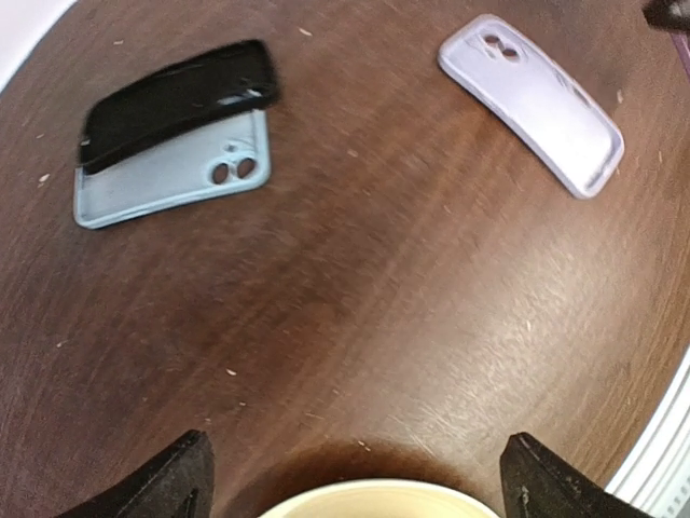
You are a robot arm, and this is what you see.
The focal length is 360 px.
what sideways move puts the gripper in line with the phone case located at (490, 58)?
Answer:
Measured sideways from the fingers, the position of the phone case located at (490, 58) is 10.1 centimeters right.
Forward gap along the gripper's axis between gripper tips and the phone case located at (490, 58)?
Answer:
Looking down the gripper's axis, the fingertips are behind the phone case located at (490, 58) by 21.8 centimeters.
